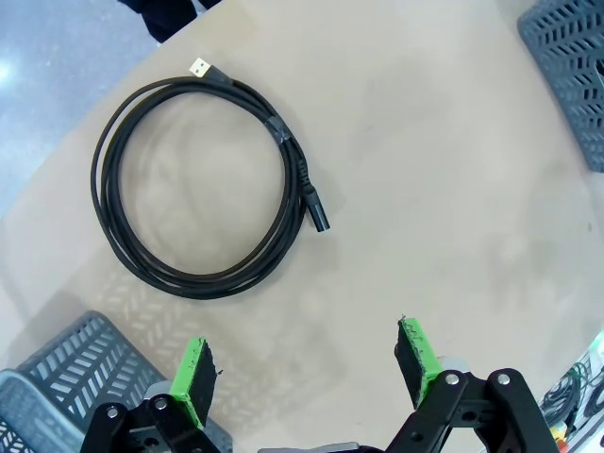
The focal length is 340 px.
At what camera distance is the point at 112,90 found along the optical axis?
9.29 inches

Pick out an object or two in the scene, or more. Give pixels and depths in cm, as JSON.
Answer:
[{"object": "gold USB plug", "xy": [200, 69], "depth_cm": 23.2}, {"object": "black barrel plug", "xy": [319, 218], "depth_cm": 25.5}]

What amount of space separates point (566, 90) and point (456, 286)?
0.820 feet

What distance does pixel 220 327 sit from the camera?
28.2 centimetres

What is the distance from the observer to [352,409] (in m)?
0.31

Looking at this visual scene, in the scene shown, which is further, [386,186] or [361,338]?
[361,338]

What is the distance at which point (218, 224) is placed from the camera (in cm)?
26.5

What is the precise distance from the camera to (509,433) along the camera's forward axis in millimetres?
70

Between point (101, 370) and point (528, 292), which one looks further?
point (528, 292)

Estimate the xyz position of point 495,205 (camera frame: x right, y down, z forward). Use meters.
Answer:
(0.195, -0.028, 0.294)

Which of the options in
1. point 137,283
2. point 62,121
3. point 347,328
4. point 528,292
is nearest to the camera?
point 137,283

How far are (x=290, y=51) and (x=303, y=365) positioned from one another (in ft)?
0.89

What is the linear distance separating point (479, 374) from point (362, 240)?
22.6cm

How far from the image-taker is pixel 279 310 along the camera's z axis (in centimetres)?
28.4

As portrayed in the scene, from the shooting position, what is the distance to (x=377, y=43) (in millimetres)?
252

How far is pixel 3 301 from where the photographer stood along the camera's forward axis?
0.26 metres

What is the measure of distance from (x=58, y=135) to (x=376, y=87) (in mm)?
1141

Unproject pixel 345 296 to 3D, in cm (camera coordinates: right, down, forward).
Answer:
(4.3, 5.4, 28.9)
